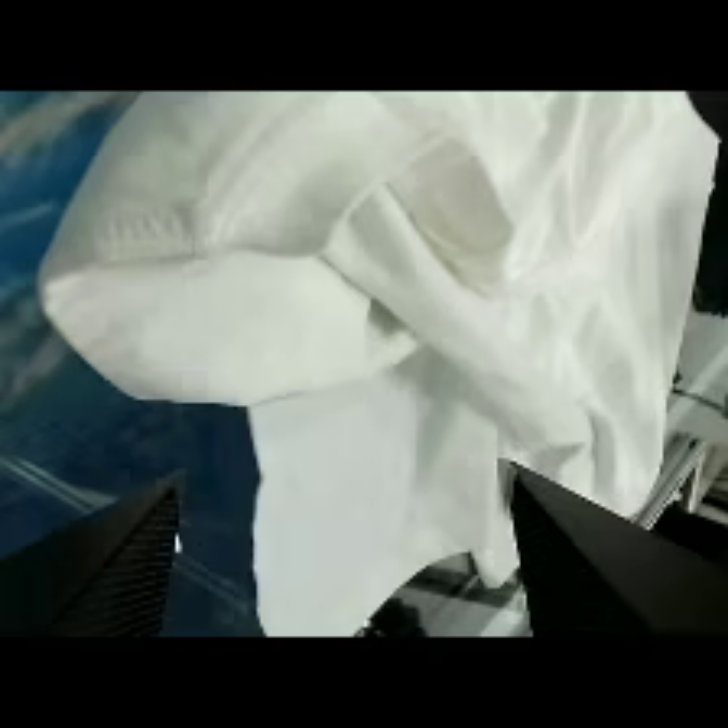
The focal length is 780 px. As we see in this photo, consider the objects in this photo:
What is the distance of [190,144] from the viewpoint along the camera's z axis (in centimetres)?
19.3

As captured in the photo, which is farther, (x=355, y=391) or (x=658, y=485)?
(x=658, y=485)

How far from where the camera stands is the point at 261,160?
0.20 metres

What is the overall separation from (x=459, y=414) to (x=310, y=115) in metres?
0.22

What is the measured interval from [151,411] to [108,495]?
0.108 feet

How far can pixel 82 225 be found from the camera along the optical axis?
0.613 feet

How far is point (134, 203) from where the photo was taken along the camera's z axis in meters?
0.19

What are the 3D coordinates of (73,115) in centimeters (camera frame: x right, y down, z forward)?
(-7.8, -7.7, 23.0)

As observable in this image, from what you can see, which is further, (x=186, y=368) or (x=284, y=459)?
(x=284, y=459)

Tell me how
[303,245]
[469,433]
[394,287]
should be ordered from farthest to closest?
1. [469,433]
2. [394,287]
3. [303,245]

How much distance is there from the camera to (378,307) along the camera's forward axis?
0.30 m

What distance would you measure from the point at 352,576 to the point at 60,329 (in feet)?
0.73

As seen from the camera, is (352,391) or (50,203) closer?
(50,203)

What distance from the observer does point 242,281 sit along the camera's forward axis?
23.8 cm

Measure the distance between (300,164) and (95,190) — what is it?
52mm

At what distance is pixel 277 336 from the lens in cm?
24.8

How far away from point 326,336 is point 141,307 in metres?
0.07

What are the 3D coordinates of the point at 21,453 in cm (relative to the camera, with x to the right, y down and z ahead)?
(-10.0, 2.4, 24.5)

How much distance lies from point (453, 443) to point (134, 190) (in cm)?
25.9

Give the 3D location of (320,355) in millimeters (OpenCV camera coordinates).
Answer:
(-6, -7, 265)

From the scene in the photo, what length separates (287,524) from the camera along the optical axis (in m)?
0.32

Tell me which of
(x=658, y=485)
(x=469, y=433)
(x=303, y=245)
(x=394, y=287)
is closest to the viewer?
(x=303, y=245)

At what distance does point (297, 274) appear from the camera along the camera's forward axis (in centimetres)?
25.7
